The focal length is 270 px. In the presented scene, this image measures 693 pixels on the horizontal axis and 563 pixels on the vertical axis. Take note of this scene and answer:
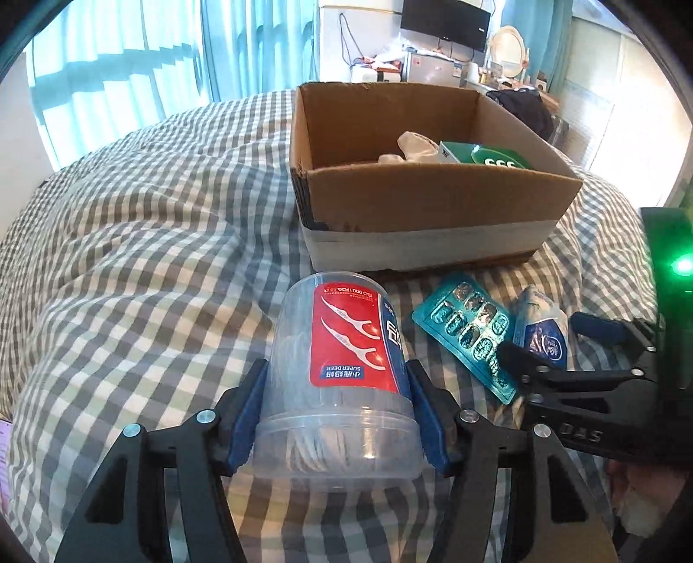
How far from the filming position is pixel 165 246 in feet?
0.56

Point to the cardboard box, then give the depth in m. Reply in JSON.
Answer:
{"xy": [433, 195], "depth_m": 0.132}

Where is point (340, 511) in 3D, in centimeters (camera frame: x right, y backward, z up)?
(0.2, -10.1, -10.6)

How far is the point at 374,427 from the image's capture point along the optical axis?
71 millimetres

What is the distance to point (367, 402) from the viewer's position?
0.08 meters

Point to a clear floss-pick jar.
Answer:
(347, 373)

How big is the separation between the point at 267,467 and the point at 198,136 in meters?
0.48

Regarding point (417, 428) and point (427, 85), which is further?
point (427, 85)

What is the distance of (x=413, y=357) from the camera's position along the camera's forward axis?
0.572 feet

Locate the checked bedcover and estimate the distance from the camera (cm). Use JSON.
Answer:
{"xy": [152, 260], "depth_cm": 15.5}

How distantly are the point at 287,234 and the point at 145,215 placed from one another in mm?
149

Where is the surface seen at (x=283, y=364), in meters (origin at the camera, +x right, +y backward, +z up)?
(-0.019, -0.091, -0.024)

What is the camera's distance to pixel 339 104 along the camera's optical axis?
0.749 feet

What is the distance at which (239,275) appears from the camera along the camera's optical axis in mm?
184

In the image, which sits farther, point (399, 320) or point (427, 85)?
point (427, 85)

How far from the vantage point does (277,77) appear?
1541 mm

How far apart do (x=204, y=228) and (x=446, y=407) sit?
0.749 ft

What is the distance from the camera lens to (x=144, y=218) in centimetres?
20.3

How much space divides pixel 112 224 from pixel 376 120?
30.2 centimetres

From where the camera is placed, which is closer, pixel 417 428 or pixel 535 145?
pixel 417 428
